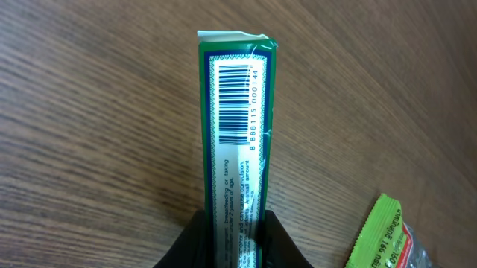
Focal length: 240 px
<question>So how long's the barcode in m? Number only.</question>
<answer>0.022</answer>
